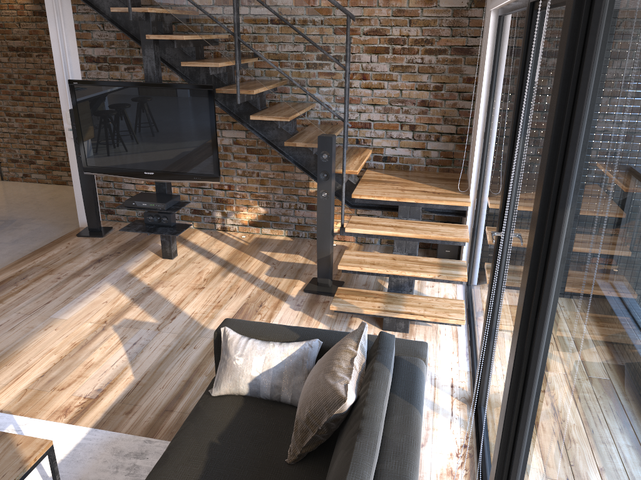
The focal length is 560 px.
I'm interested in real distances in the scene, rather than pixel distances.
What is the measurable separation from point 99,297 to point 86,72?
2.40m

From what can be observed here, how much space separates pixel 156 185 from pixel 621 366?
13.8 ft

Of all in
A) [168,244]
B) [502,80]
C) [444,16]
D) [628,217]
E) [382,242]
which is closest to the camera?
[628,217]

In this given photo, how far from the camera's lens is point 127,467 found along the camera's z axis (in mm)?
2567

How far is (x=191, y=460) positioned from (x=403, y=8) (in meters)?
3.83

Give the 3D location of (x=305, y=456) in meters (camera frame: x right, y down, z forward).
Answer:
(-0.06, 0.80, 2.14)

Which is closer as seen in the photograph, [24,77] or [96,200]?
[96,200]

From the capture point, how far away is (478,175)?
416 centimetres

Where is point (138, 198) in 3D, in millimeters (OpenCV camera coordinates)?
(-1483, -408, 4511)

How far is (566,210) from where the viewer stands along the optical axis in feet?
4.85

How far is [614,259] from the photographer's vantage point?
41.6 inches

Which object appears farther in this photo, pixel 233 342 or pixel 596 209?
pixel 233 342

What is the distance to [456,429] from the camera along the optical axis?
2851 mm

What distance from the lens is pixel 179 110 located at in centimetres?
421

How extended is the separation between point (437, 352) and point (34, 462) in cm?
232

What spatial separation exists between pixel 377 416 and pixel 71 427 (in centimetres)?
176

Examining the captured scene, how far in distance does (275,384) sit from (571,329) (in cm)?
139

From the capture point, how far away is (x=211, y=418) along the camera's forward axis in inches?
91.6

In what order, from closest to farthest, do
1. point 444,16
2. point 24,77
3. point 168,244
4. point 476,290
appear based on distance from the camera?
1. point 476,290
2. point 444,16
3. point 168,244
4. point 24,77

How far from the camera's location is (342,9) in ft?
12.0

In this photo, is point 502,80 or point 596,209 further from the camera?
point 502,80

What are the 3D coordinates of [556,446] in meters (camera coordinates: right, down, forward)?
(0.58, 0.49, 1.36)

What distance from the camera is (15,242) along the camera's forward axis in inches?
227
